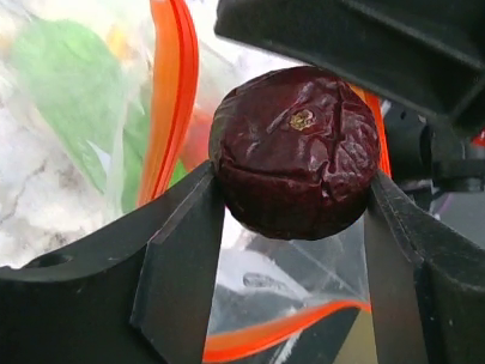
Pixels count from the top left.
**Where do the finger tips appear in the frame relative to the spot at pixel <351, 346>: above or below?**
Above

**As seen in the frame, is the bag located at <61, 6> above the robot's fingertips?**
Yes

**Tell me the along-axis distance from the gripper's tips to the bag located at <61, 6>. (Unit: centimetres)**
19 cm

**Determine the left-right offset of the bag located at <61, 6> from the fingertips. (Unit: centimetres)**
Left 17 cm

